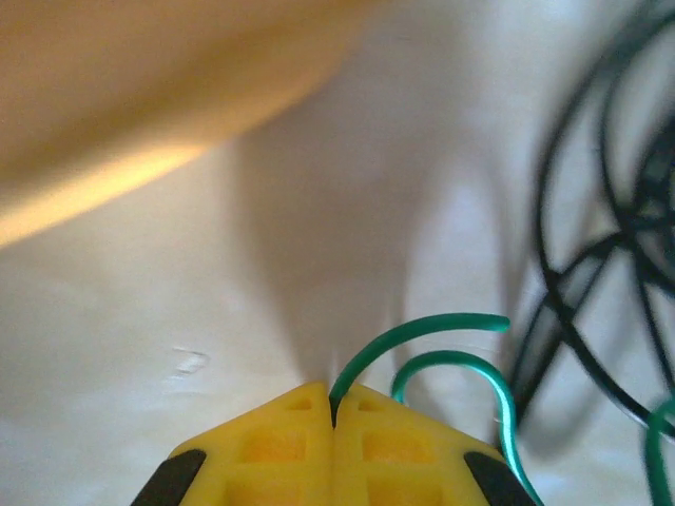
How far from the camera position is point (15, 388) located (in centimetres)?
9.1

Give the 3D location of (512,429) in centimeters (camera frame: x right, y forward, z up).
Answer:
(4.4, 9.9, -4.2)

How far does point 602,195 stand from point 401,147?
0.168 feet

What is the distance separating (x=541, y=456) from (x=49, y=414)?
11.7 cm

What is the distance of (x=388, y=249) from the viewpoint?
9.6 cm

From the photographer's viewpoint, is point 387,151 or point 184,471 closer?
point 184,471

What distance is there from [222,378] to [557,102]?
10.1 centimetres

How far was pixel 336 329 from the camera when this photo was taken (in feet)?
0.32

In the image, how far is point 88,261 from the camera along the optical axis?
0.09m

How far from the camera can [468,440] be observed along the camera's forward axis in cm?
6.8

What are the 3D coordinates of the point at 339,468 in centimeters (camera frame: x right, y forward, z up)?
(0.1, 6.1, -3.1)

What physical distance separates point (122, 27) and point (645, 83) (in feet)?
0.39

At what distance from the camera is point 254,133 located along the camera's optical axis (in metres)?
0.09

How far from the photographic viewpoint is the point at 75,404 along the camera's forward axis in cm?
9.2

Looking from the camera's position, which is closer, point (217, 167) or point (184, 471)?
point (184, 471)

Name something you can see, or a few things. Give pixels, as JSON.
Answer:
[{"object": "green cable", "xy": [465, 322]}, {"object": "black cables", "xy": [541, 211]}]

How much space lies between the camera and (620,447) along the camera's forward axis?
10.4 cm
